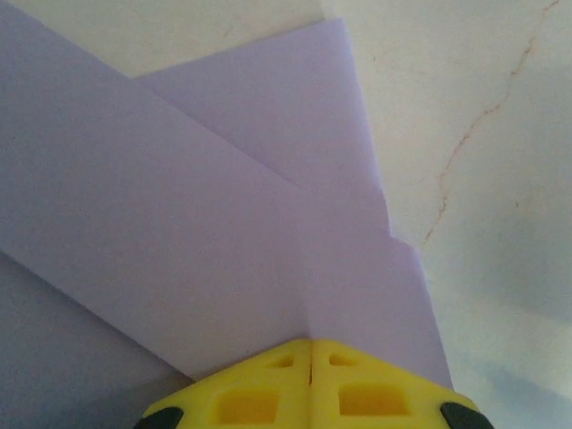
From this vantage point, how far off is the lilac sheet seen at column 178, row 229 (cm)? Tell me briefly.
Somewhere near 7.4 centimeters.

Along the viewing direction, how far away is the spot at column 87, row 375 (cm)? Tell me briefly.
Approximately 7.0 centimeters.

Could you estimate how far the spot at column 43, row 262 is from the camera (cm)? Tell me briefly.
Estimated at 6.4 centimeters.

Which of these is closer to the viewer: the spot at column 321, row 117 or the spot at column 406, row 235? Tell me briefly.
I'd say the spot at column 321, row 117.

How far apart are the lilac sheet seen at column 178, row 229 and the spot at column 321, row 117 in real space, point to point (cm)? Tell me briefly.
Approximately 3.8 centimeters.

